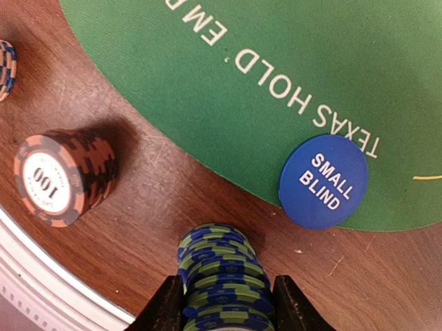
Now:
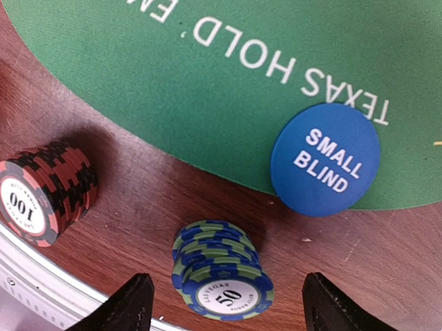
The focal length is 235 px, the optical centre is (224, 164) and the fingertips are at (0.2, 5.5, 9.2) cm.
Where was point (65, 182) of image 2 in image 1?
[96, 167]
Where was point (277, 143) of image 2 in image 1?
[288, 162]
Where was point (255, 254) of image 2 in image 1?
[255, 257]
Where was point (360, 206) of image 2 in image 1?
[347, 225]
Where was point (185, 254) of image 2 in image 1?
[195, 250]
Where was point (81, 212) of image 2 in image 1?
[100, 200]
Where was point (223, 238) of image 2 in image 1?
[230, 239]
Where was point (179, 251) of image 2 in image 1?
[187, 249]
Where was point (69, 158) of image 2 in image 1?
[99, 147]
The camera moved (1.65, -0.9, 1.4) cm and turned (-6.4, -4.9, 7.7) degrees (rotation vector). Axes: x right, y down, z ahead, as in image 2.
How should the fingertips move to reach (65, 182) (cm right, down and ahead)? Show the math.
In image 1: (96, 167)
Lens distortion: too large to triangulate
Estimated depth ≈ 7.6 cm
Right of the camera ≈ -6.1 cm
Down from the camera ≈ 0.7 cm
Offset = (right, down, depth) − fingertips = (-6.1, 0.7, 7.6) − (0.2, 5.5, 9.2) = (-6.3, -4.8, -1.6) cm
Between the fingers? no
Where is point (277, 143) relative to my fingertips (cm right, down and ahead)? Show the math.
In image 1: (288, 162)
Lens distortion: small
With the camera's turn undone = (288, 162) rotated by (6.4, 4.9, -7.7) degrees = (308, 125)
Shift in x = 308 − 277 = 31 px
Pixels from centre = 308 − 224 = 84 px
Depth = (focal length × move right − pixels from centre × move ahead) / shift = (235 × 1.65 − 84 × 1.4) / 31 = (387.75 − 117.6) / 31 = 270.15 / 31 = 8.7 cm
Right of the camera = (x − centre x) × depth / focal length = (277 − 224) × 8.7 / 235 = 2.0 cm
Down from the camera = (y − centre y) × depth / focal length = (143 − 164) × 8.7 / 235 = -0.8 cm
Offset = (right, down, depth) − fingertips = (2.0, -0.8, 8.7) − (0.2, 5.5, 9.2) = (1.8, -6.3, -0.5) cm
Between the fingers? no
